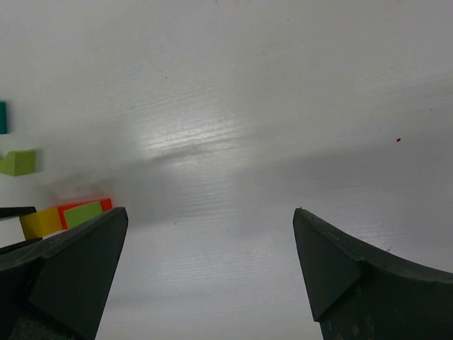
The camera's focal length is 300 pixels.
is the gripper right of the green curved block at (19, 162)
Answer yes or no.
yes
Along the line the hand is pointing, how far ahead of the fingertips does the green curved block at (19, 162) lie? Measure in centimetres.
12.2 cm more.
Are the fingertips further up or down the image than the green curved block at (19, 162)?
In the image, the fingertips appear further down.
